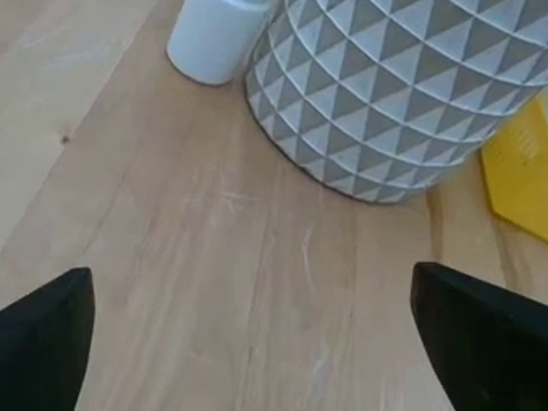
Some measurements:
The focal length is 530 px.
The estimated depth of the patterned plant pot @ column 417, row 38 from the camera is 20.5 centimetres.
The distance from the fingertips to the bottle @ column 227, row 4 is 17.2 centimetres.
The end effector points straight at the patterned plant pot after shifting 7.5 centimetres to the right and 4.2 centimetres up.
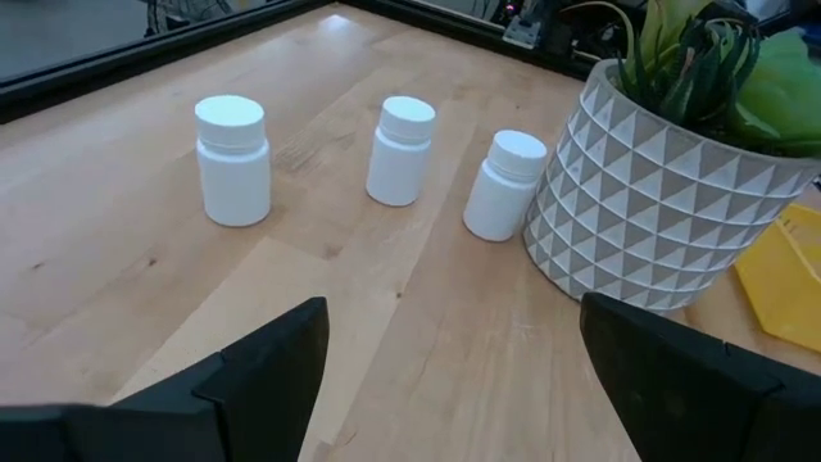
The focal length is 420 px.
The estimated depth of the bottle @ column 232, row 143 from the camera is 22.3 centimetres.
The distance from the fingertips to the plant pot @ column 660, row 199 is 16.2 centimetres.
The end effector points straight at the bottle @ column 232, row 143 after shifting 10.8 centimetres to the left and 2.6 centimetres up.
